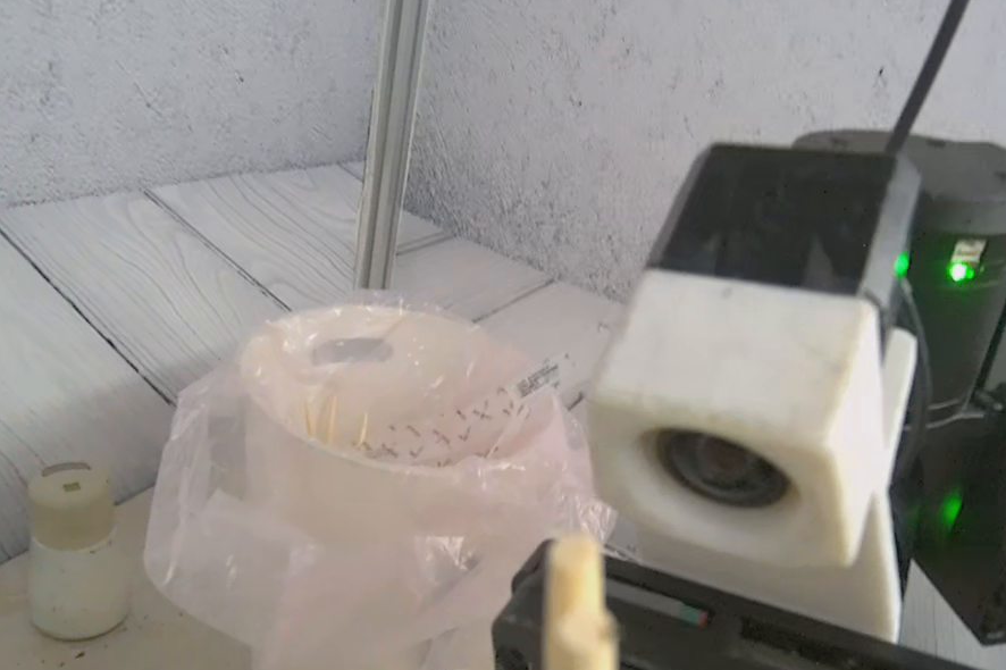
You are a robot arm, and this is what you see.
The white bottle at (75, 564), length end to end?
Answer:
0.12 m
